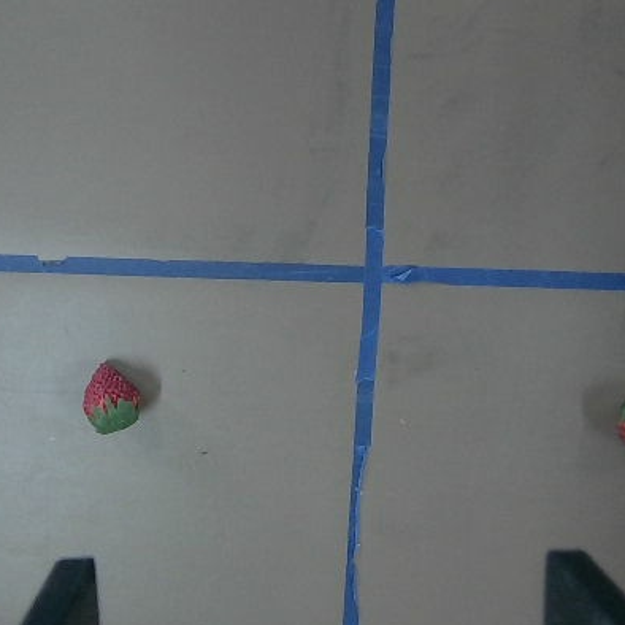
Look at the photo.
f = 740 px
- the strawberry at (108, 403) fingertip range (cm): 25.6
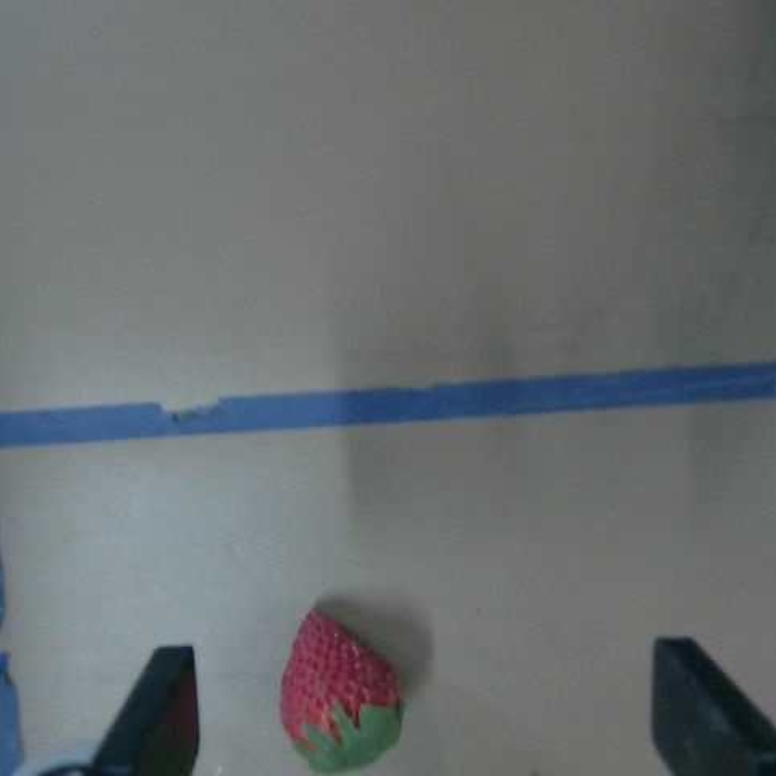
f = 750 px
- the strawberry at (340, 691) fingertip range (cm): 3.7
